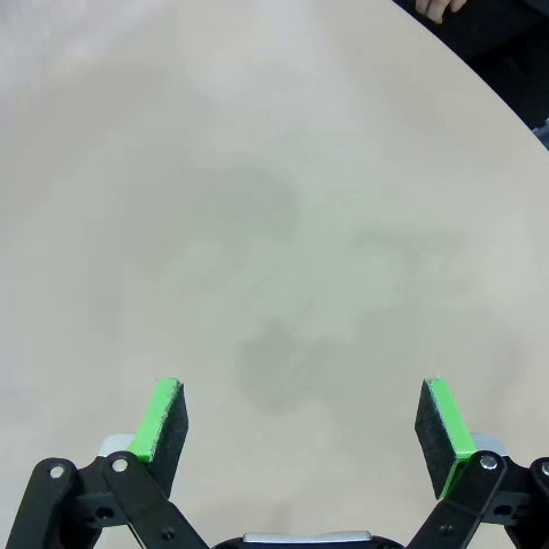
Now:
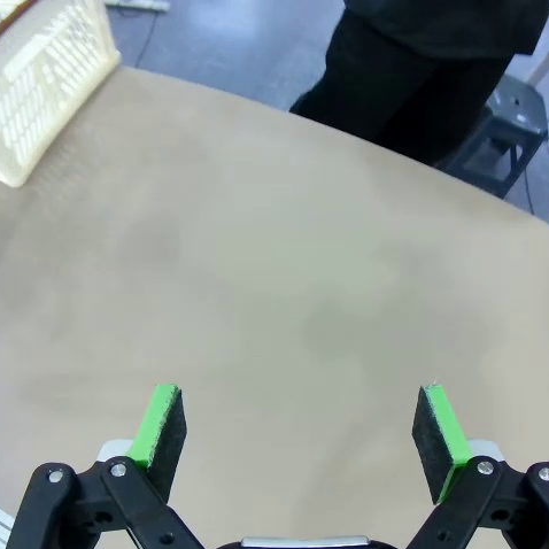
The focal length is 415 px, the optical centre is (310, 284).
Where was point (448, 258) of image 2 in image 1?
[518, 261]
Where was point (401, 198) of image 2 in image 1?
[485, 151]
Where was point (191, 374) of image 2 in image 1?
[81, 287]
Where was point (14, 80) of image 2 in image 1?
out of view
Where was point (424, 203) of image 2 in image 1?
[511, 173]
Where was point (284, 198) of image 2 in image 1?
[324, 80]
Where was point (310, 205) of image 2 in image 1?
[358, 104]
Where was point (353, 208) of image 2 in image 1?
[417, 134]
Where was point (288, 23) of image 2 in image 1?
out of view
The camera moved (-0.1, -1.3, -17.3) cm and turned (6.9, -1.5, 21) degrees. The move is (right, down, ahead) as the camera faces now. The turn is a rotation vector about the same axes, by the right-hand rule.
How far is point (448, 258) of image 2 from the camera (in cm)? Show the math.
Same point in image 1: (518, 261)
Lens distortion: too large to triangulate
Depth by eye ≈ 48.1 cm
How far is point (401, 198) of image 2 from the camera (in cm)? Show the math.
Same point in image 1: (485, 151)
Lens distortion: too large to triangulate
Depth by eye ≈ 49.7 cm
